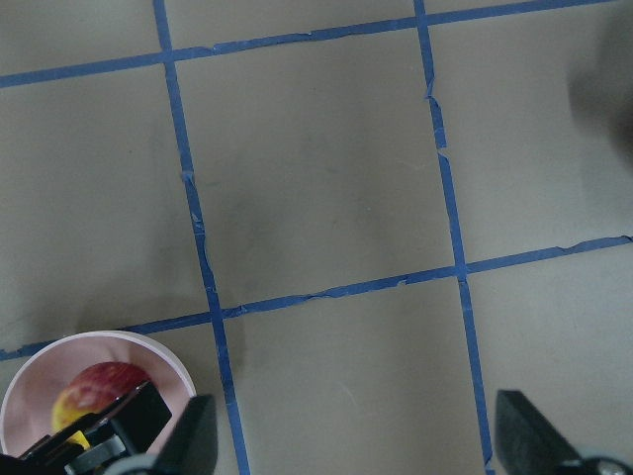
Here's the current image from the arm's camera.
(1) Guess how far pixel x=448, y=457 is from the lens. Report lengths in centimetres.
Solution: 44.2
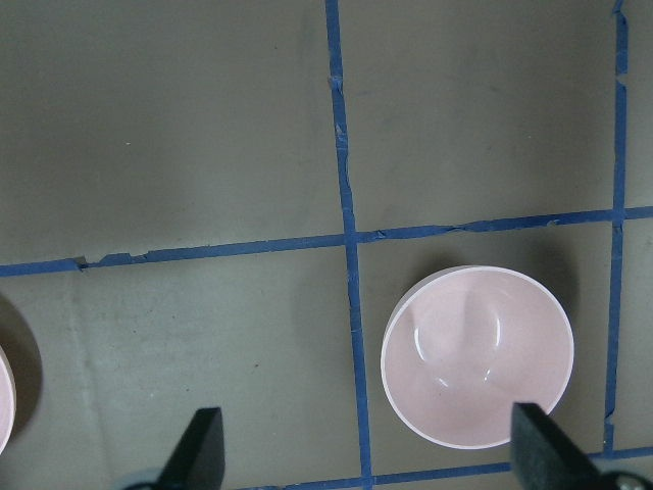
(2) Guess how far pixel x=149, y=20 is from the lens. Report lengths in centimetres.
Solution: 36.4
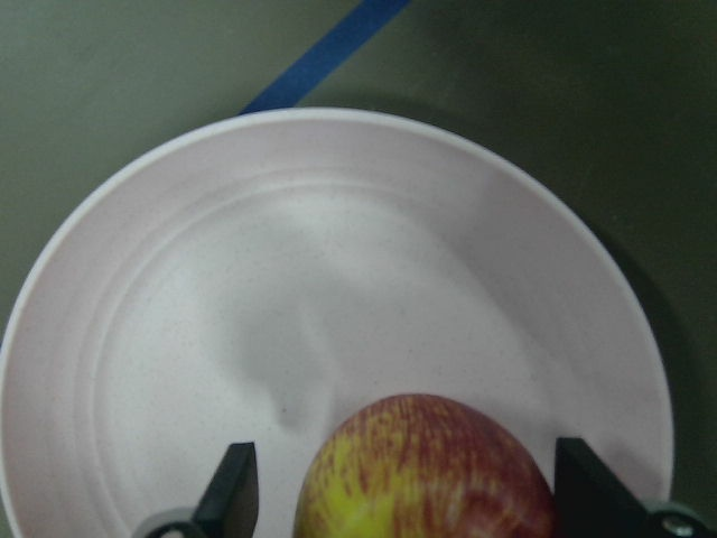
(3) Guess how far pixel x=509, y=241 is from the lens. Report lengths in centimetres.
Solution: 14.9
